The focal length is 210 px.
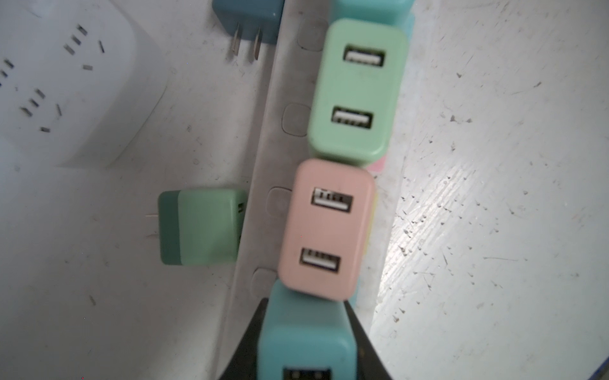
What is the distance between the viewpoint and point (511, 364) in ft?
0.459

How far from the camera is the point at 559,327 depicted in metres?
0.137

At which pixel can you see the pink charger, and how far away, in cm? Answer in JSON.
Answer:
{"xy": [326, 229], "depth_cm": 6.8}

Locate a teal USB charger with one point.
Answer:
[306, 340]

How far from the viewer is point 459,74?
0.133 metres

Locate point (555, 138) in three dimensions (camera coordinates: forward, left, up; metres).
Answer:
(0.132, -0.154, 0.030)

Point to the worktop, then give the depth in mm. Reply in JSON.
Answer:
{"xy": [495, 197], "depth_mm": 136}

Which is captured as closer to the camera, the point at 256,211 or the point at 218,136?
the point at 256,211

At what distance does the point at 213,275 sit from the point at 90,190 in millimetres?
106

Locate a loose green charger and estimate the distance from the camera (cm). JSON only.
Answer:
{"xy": [200, 227], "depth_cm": 12.2}

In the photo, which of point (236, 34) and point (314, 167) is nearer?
point (314, 167)

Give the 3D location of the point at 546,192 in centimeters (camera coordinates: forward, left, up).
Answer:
(13.4, -15.0, -0.2)

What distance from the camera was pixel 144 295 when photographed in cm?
15.4

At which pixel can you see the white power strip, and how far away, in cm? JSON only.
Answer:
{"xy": [263, 148], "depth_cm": 11.3}

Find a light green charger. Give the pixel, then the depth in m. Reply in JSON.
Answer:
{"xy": [358, 90], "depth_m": 0.065}

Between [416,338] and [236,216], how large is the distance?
0.450ft

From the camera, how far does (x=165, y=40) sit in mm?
144

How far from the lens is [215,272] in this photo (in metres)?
0.150

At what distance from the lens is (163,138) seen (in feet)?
0.485

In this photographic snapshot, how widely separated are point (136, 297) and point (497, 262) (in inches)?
9.60

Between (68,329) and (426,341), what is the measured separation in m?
0.255

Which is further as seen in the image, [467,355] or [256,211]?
[467,355]

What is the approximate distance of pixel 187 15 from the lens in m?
0.143
